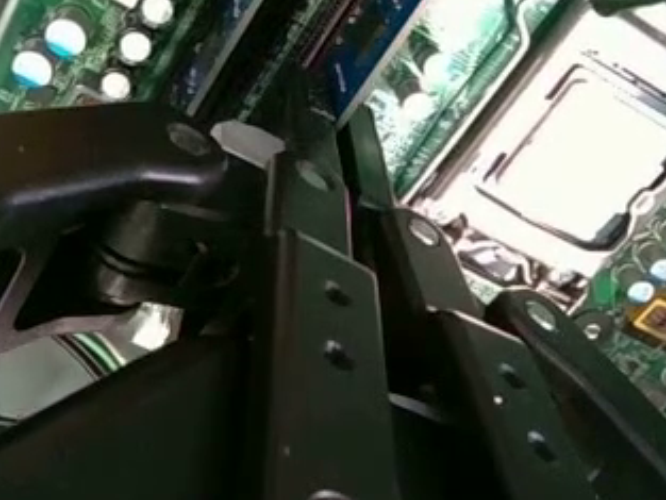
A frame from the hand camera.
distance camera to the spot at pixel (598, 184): 18.7 centimeters
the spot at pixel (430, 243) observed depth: 13.4 centimeters
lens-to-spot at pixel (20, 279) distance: 9.7 centimeters
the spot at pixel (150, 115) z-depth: 11.4 centimeters
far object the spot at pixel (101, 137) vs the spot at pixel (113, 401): the spot at pixel (101, 137)
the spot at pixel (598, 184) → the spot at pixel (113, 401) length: 13.6 centimeters
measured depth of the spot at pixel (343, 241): 11.8 centimeters
